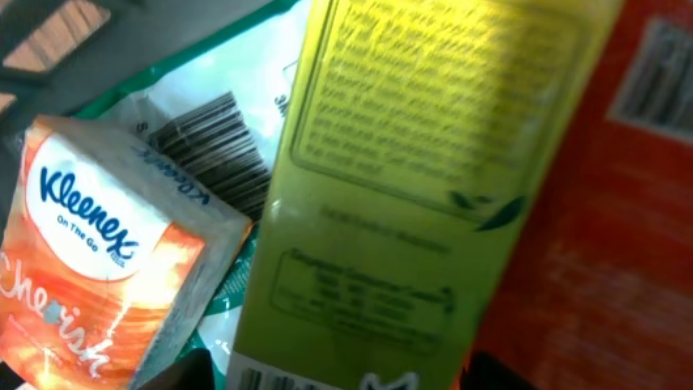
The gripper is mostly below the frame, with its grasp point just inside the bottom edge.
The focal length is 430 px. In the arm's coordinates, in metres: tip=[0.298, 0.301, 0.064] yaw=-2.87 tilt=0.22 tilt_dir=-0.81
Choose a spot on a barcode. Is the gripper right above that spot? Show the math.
Barcode: pixel (205, 139)
Where the gripper would land: (331, 373)
Error right in the picture: about -0.038 m
Error up in the picture: about 0.049 m
Picture right, in the arm's axes = (cos(yaw), sin(yaw)) = (cos(-2.87), sin(-2.87)) = (-0.963, -0.268)
Picture up, in the arm's axes = (-sin(yaw), cos(yaw)) = (0.268, -0.963)
Move = error right * picture right + error up * picture up = -0.038 * (-0.963, -0.268) + 0.049 * (0.268, -0.963) = (0.050, -0.037) m
New position = tip + move = (0.298, 0.301) + (0.050, -0.037) = (0.348, 0.264) m
Length of the move = sqrt(0.050^2 + (-0.037)^2) = 0.062 m
Lined up (within 0.02 m)? 0.062 >= 0.02, so no
